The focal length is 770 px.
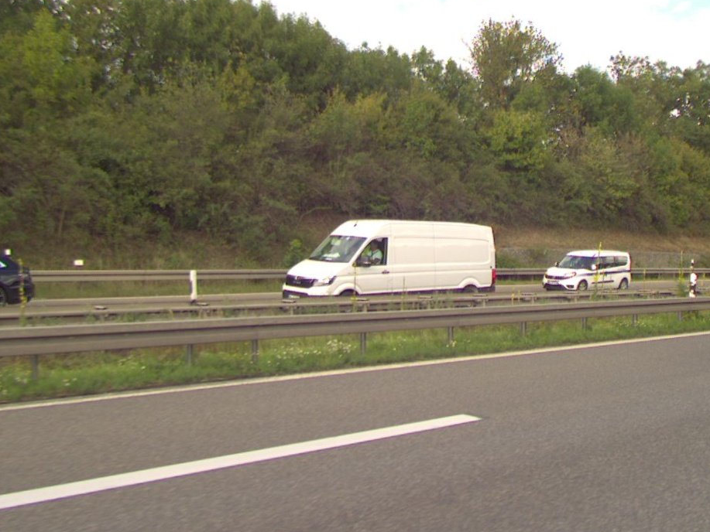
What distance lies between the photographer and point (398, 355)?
12.0 metres

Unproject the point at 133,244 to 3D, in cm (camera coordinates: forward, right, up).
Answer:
(2739, -777, 73)

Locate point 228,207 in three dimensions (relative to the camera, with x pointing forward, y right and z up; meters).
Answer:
(30.39, -4.92, 2.22)

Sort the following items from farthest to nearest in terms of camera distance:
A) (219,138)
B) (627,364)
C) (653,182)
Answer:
(653,182) > (219,138) > (627,364)

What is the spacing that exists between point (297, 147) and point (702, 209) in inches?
1485

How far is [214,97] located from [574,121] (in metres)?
29.2

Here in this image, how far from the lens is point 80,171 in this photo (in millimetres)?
27676

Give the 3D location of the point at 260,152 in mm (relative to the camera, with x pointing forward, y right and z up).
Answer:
(32990, -4004, 4653)

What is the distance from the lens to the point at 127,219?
28.4 m

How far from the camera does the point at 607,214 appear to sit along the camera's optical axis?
164 feet

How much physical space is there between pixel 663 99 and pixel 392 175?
39301 millimetres

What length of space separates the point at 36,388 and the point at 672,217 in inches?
2033

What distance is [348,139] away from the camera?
115 ft

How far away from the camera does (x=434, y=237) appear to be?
21299 mm

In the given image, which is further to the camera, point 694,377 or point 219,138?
point 219,138

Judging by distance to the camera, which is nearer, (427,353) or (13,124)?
(427,353)

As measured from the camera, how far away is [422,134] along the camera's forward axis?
3939cm

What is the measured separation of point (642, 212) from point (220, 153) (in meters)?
32.8

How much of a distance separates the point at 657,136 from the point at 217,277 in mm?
43834

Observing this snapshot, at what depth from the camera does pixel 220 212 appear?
29.7 metres

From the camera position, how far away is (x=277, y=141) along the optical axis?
3510cm

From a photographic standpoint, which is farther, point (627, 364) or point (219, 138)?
point (219, 138)

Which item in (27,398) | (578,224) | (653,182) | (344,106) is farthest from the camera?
(653,182)
